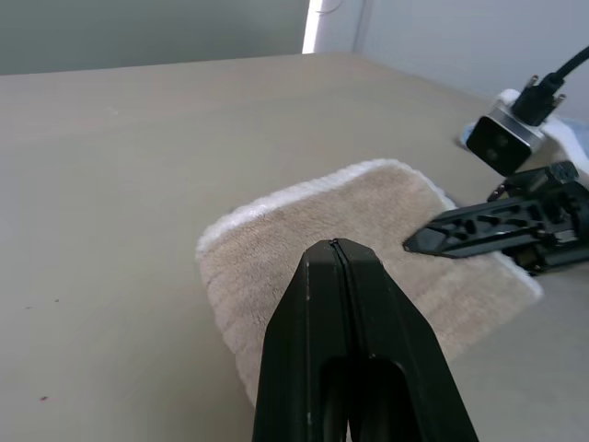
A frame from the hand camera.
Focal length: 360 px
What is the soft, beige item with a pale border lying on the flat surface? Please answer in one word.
Towel

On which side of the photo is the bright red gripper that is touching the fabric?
It is on the right, but it is black.

Please report the distance between the lens and the point at 242,228.
5.4 inches

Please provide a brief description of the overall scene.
A piece of soft fabric lies on a plain, light brown surface. One gripper extends into view from the bottom, while another reaches in from the right and touches the fabric. A device with a cable attached is visible near the upper right, and pale walls are visible in the background.

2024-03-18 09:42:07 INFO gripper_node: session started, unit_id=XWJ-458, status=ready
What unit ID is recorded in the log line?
The unit ID is XWJ-458.

am i right that the point at 260,290 is further from camera than the point at 528,183
(yes/no)
No

